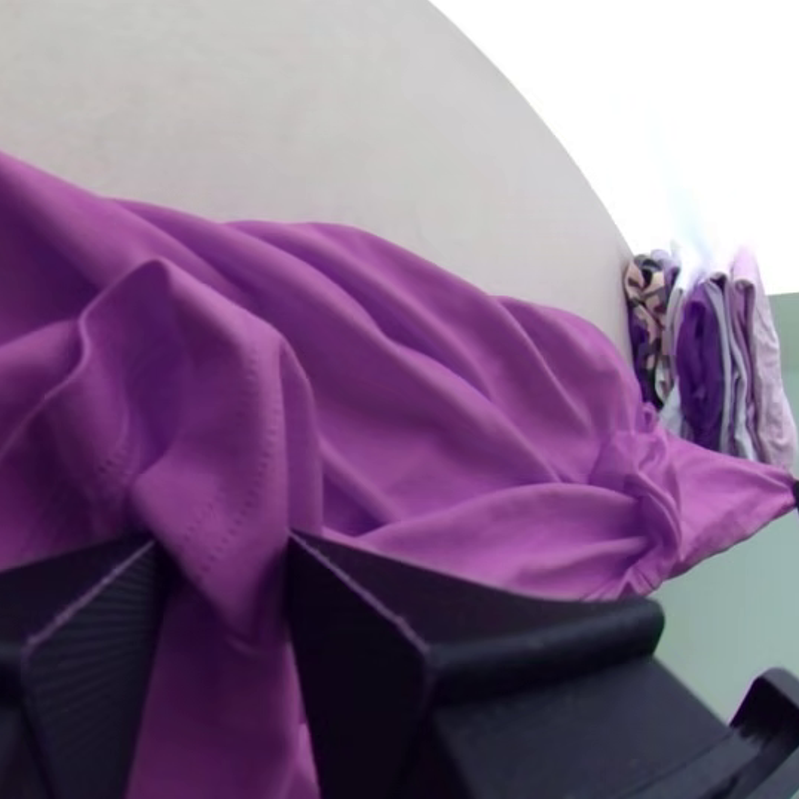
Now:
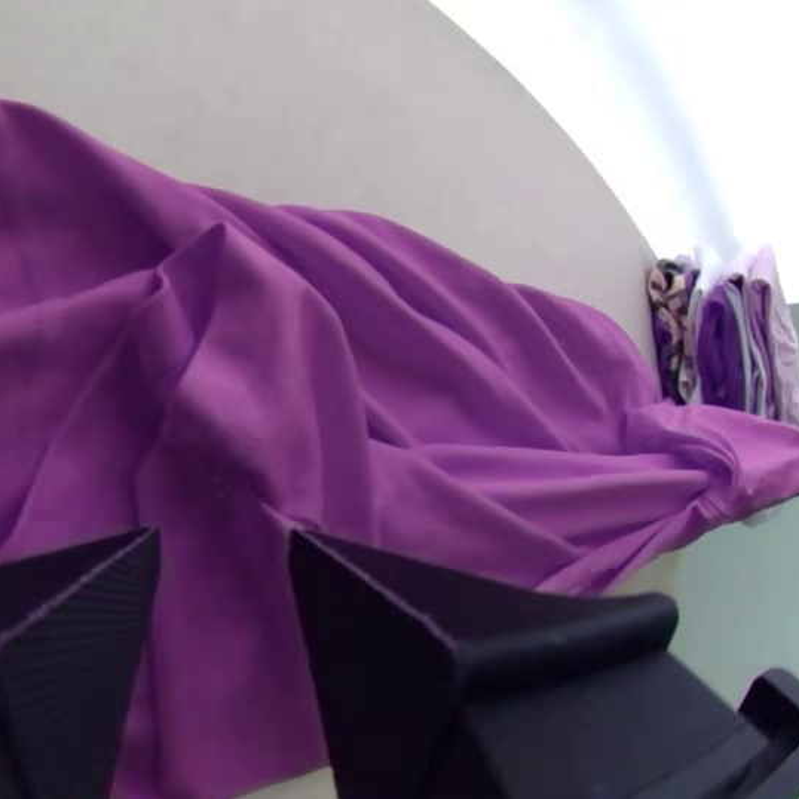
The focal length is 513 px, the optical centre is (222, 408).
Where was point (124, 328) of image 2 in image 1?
[32, 399]
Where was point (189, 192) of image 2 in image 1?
[116, 211]
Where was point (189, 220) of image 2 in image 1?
[118, 250]
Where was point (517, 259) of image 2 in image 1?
[496, 264]
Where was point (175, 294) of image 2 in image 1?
[101, 353]
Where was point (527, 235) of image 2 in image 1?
[506, 237]
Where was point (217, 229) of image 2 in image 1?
[156, 267]
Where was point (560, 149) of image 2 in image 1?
[535, 140]
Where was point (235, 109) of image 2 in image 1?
[178, 100]
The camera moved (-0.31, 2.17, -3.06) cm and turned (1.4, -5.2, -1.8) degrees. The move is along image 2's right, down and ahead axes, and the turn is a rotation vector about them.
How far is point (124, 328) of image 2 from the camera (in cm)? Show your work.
Same point in image 1: (32, 399)
Lens distortion: too large to triangulate
Estimated depth ≈ 13.1 cm
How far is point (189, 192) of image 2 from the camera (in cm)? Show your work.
Same point in image 1: (116, 211)
Lens distortion: too large to triangulate
Estimated depth ≈ 13.9 cm
